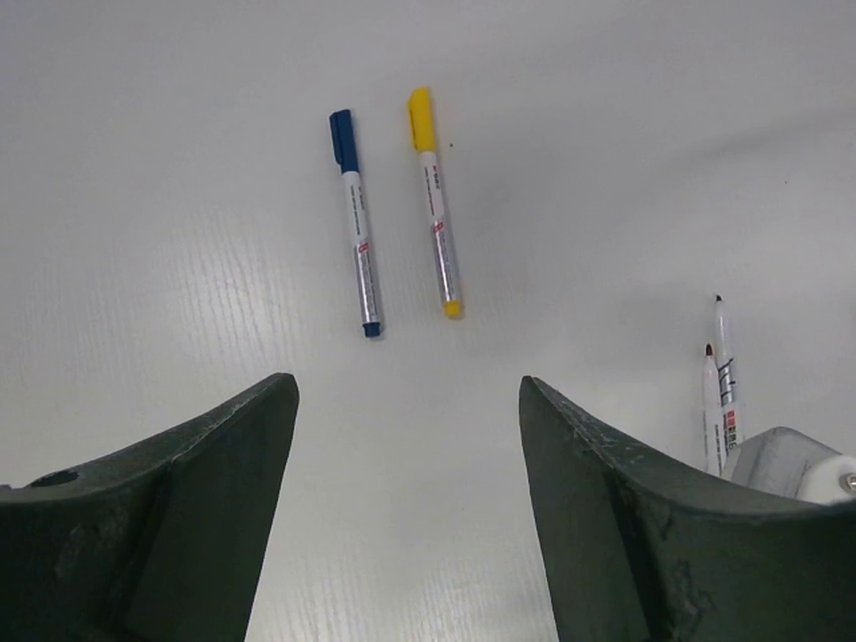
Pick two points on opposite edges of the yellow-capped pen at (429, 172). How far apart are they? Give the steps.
Real span ~ 14.1 cm
Edge pixels: (417, 89), (451, 317)
Span in pixels = sqrt((451 - 417)**2 + (317 - 89)**2) = 231 px
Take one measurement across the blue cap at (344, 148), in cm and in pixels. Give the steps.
Real span ~ 3.6 cm
Edge pixels: (339, 112), (348, 170)
Span in pixels = sqrt((348 - 339)**2 + (170 - 112)**2) = 59 px
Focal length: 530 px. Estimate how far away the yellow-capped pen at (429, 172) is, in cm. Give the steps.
Distance from the camera = focal length * real span / span in pixels = 530 * 14.1 / 231 = 32.4 cm
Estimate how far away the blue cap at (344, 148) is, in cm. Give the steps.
Distance from the camera = focal length * real span / span in pixels = 530 * 3.6 / 59 = 32.3 cm
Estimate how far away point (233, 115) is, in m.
0.325
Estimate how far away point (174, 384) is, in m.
0.302
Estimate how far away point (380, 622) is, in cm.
28.3
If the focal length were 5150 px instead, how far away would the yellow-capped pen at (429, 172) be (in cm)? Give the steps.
Distance from the camera = focal length * real span / span in pixels = 5150 * 14.1 / 231 = 314.4 cm
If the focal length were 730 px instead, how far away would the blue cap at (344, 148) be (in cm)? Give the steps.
Distance from the camera = focal length * real span / span in pixels = 730 * 3.6 / 59 = 44.5 cm
